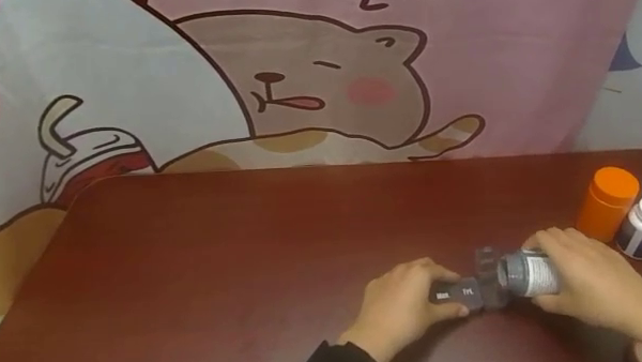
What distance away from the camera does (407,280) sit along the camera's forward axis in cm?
52.4

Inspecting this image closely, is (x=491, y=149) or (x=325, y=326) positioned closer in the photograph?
(x=325, y=326)

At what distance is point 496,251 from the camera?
570mm

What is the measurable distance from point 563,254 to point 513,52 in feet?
0.889

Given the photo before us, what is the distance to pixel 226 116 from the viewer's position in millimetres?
695

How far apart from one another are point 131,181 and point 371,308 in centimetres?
46.8

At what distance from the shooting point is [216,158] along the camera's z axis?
78.3cm

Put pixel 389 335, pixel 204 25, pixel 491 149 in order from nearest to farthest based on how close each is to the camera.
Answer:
pixel 389 335
pixel 204 25
pixel 491 149

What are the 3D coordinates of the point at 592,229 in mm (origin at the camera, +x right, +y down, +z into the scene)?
(336, 71, 585)

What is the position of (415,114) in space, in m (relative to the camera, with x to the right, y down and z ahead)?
(0.128, -0.099, 0.664)

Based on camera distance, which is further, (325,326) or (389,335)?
(325,326)

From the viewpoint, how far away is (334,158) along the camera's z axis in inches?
30.17

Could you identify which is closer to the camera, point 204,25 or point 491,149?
point 204,25

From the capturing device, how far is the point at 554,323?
22.13 inches

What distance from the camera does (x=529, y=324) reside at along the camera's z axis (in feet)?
1.861

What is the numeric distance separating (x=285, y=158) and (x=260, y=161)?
38 millimetres

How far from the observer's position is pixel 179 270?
68.9 cm

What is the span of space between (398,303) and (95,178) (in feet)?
1.786

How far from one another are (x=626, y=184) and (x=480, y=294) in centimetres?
22.6

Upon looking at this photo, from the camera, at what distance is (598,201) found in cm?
56.2

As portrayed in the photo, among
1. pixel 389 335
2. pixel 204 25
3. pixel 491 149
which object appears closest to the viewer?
pixel 389 335

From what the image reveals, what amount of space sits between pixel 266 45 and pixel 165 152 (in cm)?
27.7

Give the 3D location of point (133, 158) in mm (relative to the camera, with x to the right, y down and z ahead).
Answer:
(-269, -42, 802)
